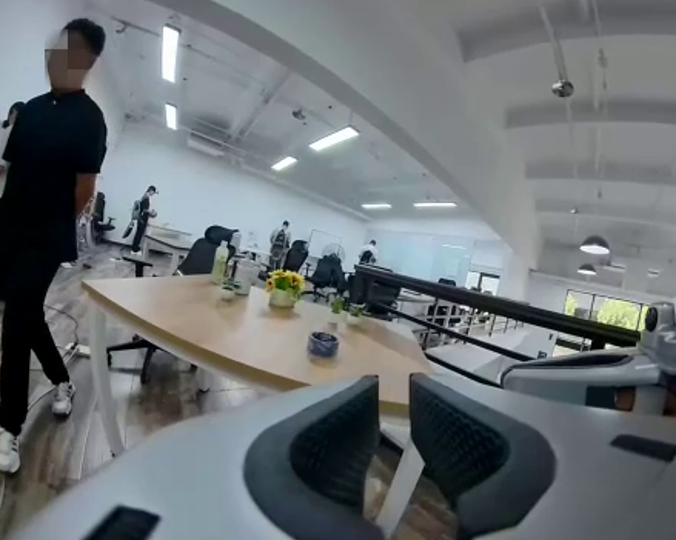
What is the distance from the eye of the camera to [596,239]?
2291 mm

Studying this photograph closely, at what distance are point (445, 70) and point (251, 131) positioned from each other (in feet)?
15.60

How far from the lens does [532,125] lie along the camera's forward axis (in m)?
2.23

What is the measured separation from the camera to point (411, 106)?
5.424ft

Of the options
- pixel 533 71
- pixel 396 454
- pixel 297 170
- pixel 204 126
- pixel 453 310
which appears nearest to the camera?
pixel 396 454

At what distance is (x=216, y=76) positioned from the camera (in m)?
3.17

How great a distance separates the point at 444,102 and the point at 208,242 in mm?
2569

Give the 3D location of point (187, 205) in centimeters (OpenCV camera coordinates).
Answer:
(-363.0, -148.2, 521.8)

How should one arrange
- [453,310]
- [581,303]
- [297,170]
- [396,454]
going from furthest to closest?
[297,170] > [581,303] > [453,310] > [396,454]

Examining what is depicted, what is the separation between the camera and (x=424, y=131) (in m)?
1.79

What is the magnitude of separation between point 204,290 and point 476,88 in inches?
136.47

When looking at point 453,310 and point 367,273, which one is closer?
point 367,273

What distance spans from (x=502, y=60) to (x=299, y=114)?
8.953 ft

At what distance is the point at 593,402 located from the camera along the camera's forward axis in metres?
0.07

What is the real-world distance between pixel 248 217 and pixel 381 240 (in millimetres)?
3495

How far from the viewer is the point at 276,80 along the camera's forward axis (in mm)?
3134

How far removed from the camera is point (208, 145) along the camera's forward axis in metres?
5.13

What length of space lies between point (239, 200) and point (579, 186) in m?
7.63

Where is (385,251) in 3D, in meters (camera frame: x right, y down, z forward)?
(1.239, -0.489, 6.009)

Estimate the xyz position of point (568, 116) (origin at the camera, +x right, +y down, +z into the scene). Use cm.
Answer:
(226.2, -163.4, 136.1)

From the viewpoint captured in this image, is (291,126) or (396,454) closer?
(396,454)

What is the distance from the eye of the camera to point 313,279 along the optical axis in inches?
204.37

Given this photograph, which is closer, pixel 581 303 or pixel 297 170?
pixel 581 303
